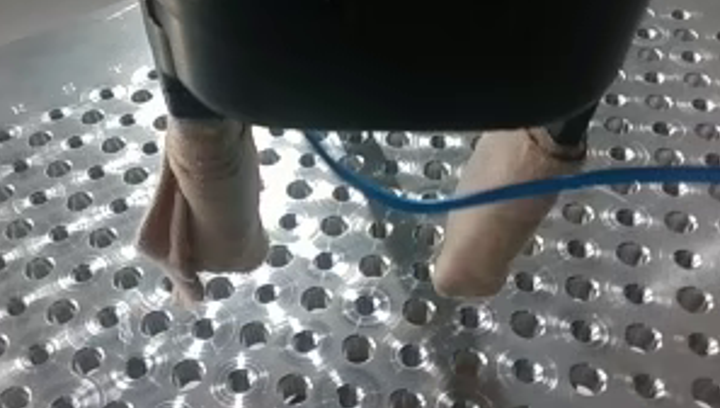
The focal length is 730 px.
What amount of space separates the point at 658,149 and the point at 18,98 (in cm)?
22.9

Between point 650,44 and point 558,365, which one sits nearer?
point 558,365

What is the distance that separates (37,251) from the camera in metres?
0.220

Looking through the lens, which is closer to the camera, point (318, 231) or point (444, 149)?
point (318, 231)

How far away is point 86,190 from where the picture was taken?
0.239 metres

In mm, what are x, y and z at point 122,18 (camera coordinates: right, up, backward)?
(-103, 80, -314)

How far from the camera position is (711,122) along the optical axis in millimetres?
249

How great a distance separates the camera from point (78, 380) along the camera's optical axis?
7.40 inches

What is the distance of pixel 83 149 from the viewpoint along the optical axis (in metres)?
0.253

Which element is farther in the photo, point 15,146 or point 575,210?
point 15,146

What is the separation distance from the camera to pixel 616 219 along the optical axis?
8.67 inches

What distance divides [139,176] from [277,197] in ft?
0.162

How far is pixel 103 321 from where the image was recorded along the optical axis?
20.2 centimetres

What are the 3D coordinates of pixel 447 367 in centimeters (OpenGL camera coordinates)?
(2.2, -4.1, -18.7)

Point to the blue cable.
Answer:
(648,178)

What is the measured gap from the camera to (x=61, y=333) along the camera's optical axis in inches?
7.82

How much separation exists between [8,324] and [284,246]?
80mm

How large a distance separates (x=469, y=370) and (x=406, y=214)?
0.183ft
